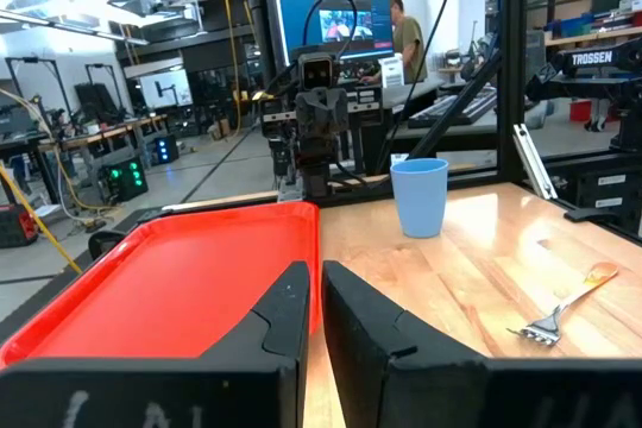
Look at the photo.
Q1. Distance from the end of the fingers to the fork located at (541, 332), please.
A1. 12.5 in

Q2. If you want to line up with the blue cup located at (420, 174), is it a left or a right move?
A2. right

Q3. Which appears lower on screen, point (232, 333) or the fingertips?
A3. point (232, 333)

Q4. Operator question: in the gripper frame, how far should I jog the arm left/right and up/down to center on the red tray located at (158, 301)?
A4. left 6.6 in, down 8.5 in

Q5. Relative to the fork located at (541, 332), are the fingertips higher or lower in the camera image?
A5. higher

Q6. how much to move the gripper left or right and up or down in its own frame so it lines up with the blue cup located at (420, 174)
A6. right 6.9 in, down 2.5 in

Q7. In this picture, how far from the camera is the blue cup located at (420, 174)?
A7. 20.1 in

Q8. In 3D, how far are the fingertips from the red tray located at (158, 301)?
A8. 17.1 in

